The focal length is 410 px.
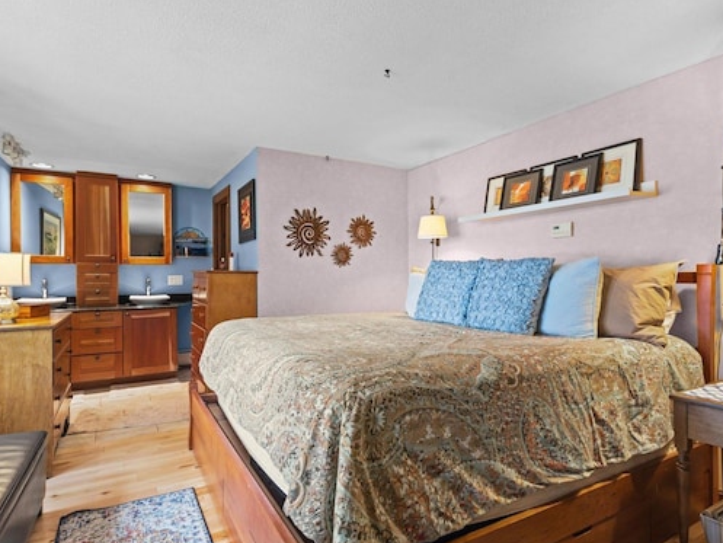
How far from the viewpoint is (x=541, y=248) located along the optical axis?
321 centimetres

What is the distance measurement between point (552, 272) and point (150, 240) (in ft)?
14.9

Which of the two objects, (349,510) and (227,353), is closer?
(349,510)

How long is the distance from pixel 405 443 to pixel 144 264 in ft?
15.7

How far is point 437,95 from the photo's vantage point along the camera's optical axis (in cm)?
275

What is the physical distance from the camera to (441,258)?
4096mm

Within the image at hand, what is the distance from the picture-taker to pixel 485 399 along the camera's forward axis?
4.53 ft

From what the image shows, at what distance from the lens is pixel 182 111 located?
291cm

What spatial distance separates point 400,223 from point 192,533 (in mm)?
3430

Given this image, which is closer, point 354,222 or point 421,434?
point 421,434

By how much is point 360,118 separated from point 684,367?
2.48 meters

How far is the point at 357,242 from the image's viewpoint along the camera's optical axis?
13.9ft

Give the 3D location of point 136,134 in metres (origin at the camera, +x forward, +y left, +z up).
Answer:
(3.34, 1.90, 1.14)

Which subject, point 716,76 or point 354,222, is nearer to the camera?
point 716,76

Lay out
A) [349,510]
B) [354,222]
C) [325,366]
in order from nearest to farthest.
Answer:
[349,510] → [325,366] → [354,222]

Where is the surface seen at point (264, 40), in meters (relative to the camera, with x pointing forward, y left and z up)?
(2.06, 0.50, 1.16)

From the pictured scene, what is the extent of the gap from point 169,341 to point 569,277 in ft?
13.6

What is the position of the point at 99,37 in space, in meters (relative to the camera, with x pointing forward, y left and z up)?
(1.97, 1.30, 1.16)

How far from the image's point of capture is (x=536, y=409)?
4.86ft

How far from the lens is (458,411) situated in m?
1.30

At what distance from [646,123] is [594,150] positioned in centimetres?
32

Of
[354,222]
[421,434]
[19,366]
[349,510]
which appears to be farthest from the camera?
[354,222]

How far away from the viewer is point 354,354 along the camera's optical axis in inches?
64.1
